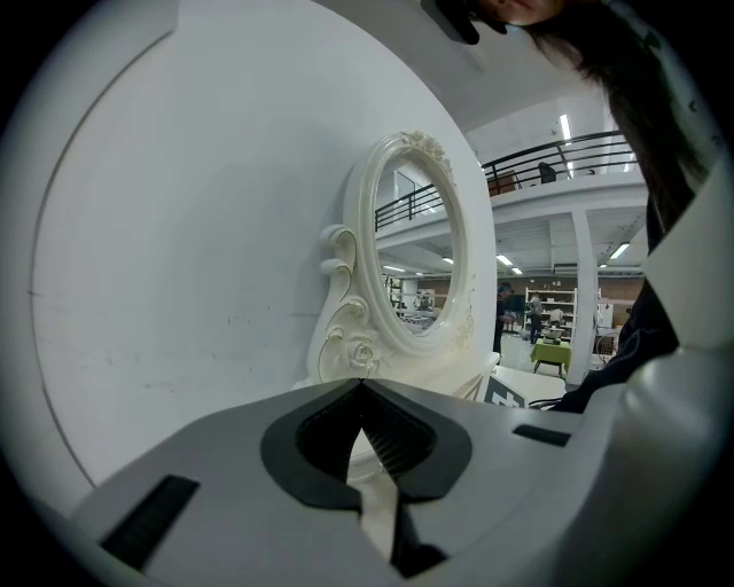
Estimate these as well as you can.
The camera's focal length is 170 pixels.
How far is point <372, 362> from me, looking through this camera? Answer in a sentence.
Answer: The z-distance from the camera to point <372, 362> is 315mm.
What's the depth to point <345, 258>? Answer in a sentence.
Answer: Measured from the camera, point <345, 258> is 293mm away.
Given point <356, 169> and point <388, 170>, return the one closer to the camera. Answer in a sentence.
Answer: Of point <388, 170> and point <356, 169>, the one nearer the lens is point <356, 169>.
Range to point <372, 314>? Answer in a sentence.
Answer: The distance from the camera to point <372, 314> is 325mm.
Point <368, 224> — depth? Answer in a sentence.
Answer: Point <368, 224> appears at a camera distance of 306mm.
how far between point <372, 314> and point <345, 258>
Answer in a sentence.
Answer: Point <345, 258> lies at a distance from point <372, 314> of about 116mm.
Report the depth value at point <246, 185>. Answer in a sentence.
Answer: The camera is separated from point <246, 185> by 244mm.
